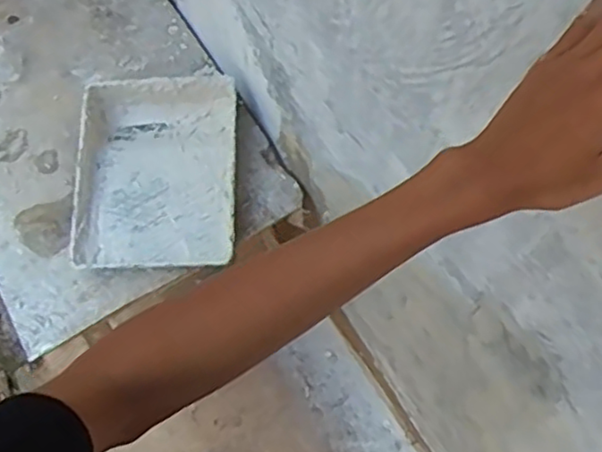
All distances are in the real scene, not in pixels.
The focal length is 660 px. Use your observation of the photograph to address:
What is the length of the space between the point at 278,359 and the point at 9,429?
49.03 inches

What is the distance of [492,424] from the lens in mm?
1014

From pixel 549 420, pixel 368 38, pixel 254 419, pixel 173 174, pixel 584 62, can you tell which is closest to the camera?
pixel 584 62

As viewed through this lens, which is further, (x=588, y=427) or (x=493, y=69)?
(x=588, y=427)

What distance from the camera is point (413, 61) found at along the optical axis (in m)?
0.66

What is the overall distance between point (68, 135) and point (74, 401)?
38.27 inches

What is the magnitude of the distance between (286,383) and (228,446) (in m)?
0.19

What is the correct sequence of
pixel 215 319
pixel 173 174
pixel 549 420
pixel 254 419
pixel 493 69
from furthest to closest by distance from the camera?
pixel 254 419, pixel 173 174, pixel 549 420, pixel 493 69, pixel 215 319

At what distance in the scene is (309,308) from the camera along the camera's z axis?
1.342ft

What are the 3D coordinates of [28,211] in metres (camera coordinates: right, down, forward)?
(-0.510, -0.027, 1.240)

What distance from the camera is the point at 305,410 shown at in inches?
61.47

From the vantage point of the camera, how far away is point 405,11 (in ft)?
2.03

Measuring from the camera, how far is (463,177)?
0.40 m

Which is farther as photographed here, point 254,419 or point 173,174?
point 254,419

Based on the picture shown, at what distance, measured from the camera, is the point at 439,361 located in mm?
1105

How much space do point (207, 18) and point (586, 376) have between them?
3.041ft

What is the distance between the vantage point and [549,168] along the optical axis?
37.0cm

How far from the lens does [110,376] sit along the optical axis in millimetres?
391

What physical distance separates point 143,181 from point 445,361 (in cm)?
61.7

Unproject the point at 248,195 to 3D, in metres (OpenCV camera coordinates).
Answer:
(-0.096, -0.056, 1.213)

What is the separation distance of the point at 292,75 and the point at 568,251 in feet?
1.77

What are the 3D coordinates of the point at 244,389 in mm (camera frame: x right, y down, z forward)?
(-132, 382, 1565)

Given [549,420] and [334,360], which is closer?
[549,420]
